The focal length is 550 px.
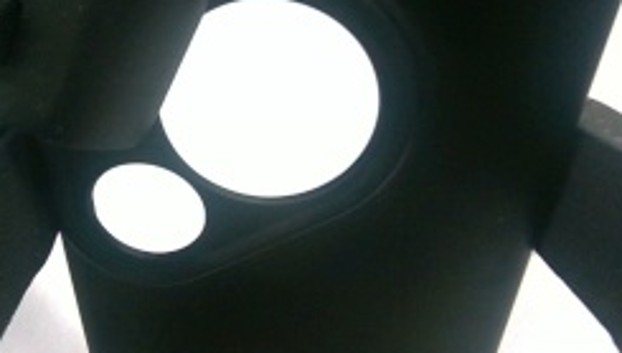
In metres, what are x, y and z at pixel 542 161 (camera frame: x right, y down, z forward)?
(0.033, -0.002, 0.083)

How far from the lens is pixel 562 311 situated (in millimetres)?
207

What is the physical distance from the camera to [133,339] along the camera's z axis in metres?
0.092

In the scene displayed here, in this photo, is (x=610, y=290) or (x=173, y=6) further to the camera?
(x=610, y=290)

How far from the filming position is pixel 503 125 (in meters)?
0.078

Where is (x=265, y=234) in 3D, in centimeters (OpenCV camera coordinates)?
(-0.7, 0.9, 8.4)

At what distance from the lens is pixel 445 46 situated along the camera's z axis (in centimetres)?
7.1

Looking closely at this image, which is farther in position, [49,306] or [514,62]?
[49,306]

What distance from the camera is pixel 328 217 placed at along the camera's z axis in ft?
0.277

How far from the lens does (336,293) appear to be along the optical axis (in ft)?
0.300

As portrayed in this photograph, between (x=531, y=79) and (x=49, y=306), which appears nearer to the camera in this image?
(x=531, y=79)

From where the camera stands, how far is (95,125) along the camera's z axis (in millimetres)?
60

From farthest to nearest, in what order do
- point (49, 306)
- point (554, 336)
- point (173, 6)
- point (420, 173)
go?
point (49, 306)
point (554, 336)
point (420, 173)
point (173, 6)

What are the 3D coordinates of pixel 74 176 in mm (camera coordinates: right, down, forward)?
(-34, 0, 77)

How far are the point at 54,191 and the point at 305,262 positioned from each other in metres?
0.040

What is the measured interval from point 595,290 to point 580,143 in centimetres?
2.1

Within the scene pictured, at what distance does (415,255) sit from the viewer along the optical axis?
0.089 metres

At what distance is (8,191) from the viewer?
0.069 m

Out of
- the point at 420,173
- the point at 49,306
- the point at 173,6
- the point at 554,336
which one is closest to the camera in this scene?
the point at 173,6

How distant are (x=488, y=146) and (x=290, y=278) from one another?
0.117ft

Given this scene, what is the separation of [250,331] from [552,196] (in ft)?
0.169

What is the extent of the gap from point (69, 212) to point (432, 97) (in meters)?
0.055

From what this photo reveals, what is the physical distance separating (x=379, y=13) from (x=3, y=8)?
4.3cm
